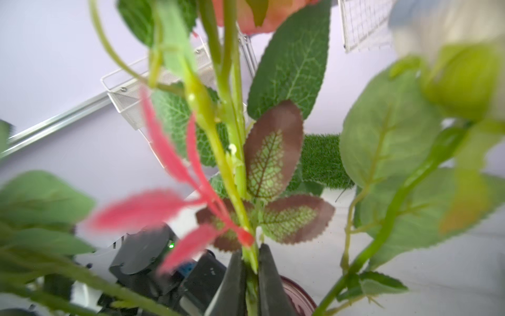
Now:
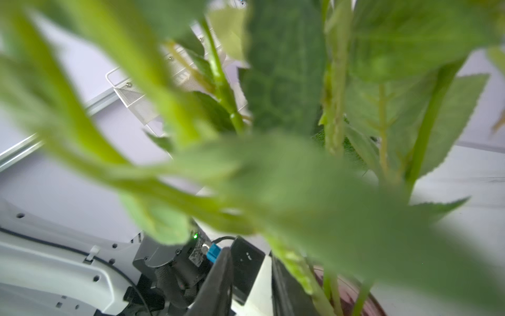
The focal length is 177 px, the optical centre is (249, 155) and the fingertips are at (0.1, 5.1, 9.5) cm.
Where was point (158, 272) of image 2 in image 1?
[132, 279]
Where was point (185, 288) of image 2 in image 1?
[158, 295]
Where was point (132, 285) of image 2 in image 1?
[106, 291]
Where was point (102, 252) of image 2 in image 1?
[80, 257]
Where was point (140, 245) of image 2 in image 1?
[118, 251]
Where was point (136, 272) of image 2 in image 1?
[112, 277]
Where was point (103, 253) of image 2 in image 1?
[82, 257]
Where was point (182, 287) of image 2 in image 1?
[155, 294]
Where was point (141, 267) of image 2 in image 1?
[117, 273]
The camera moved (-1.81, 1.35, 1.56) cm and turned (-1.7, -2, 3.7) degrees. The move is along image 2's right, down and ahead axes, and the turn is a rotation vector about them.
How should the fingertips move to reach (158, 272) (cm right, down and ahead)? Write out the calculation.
Same point in image 1: (132, 279)
Lens distortion: small
Corrected for the turn = (132, 279) rotated by (1.7, 2, -3.7) degrees = (151, 276)
Parallax in x = 151 - 158 = -7 px, too small to triangulate
Depth by eye: about 17.7 cm
Right of the camera: about -9.1 cm
Down from the camera: about 11.0 cm
Offset = (right, down, depth) - fingertips = (-9.1, 11.0, 17.7) - (0.1, 5.1, 9.5) = (-9.2, 5.9, 8.2) cm
Between the fingers? no
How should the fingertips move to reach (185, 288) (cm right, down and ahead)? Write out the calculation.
Same point in image 1: (158, 295)
Lens distortion: small
Corrected for the turn = (158, 295) rotated by (1.7, 2, -3.7) degrees = (176, 290)
Parallax in x = 176 - 185 = -9 px, too small to triangulate
Depth by eye: about 19.9 cm
Right of the camera: about -7.2 cm
Down from the camera: about 14.0 cm
Offset = (right, down, depth) - fingertips = (-7.2, 14.0, 19.9) - (0.1, 5.1, 9.5) = (-7.3, 8.9, 10.4) cm
Between the fingers? no
